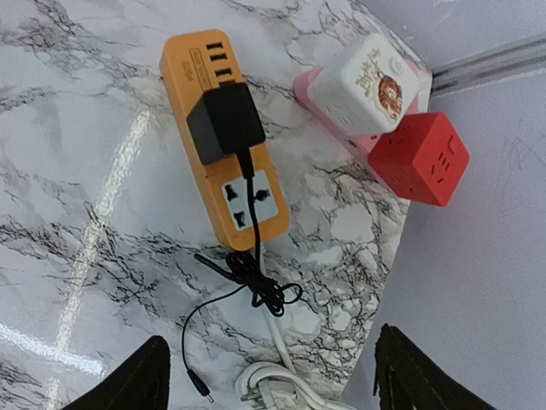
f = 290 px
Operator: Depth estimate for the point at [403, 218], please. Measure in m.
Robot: About 0.314 m.
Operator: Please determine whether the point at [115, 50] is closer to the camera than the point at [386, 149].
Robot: Yes.
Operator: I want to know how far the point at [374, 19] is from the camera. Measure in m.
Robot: About 0.306 m.
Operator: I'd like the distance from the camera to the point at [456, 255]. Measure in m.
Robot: About 0.274 m.
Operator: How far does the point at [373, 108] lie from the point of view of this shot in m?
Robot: About 0.178 m.
